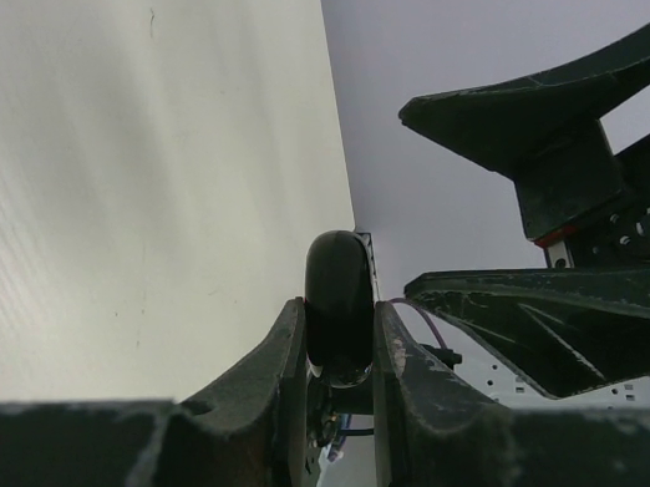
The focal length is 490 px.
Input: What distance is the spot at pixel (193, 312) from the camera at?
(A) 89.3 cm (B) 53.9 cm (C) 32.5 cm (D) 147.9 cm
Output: C
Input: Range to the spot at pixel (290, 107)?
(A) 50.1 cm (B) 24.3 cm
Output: A
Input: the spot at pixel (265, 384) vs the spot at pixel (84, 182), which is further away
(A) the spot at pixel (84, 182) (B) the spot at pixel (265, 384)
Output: A
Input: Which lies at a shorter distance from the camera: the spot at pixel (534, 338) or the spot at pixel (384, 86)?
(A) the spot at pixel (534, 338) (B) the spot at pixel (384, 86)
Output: A
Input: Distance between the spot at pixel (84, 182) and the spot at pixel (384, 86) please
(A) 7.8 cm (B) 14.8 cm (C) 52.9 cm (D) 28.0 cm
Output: C
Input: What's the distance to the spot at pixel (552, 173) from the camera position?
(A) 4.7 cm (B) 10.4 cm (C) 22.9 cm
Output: C
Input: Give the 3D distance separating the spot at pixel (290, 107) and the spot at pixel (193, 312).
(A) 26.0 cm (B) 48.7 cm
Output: A
